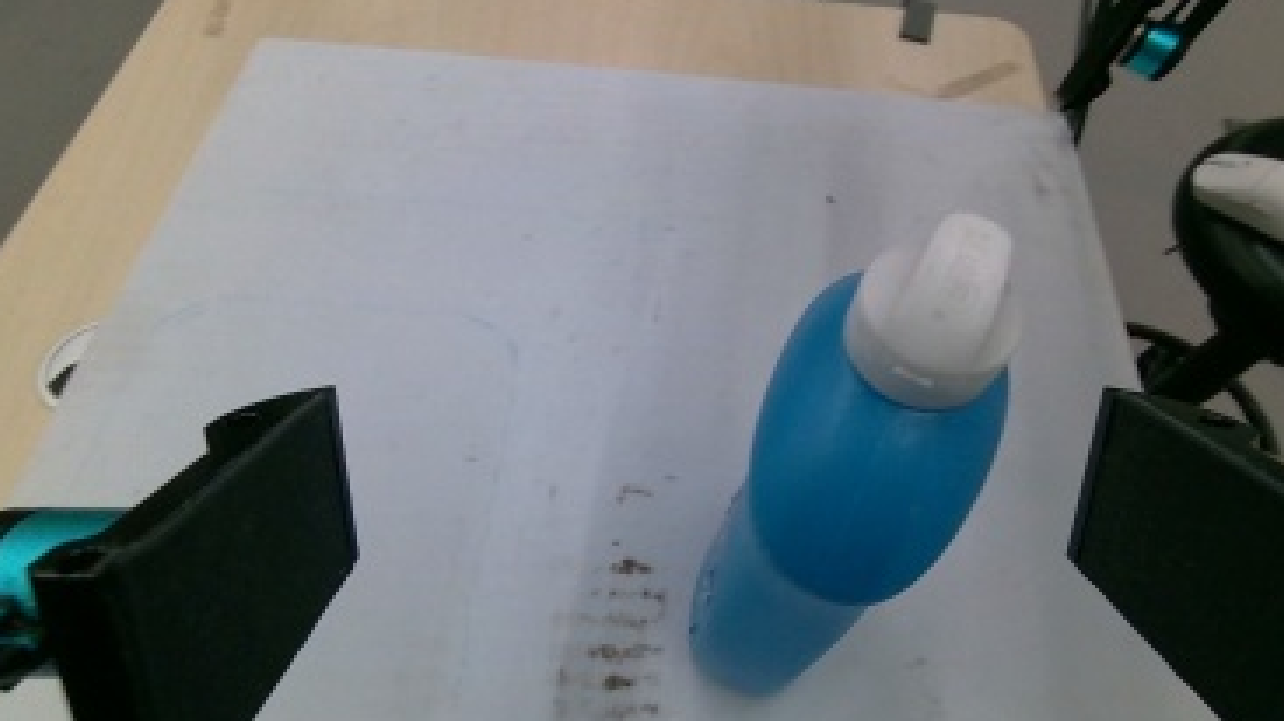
### How far into the scene is the white cap, counting from the camera?
A) 18 inches B) 8 inches C) 12 inches D) 6 inches
D

### Planning a pinch grasp on the bottle: how wide is it? Roughly is fine.
2 inches

### Range to the bottle?
A) 11 inches B) 6 inches C) 22 inches D) 3 inches
B

### How wide is the white cap, so I know how far to open the claw? Roughly is fine.
1 inch

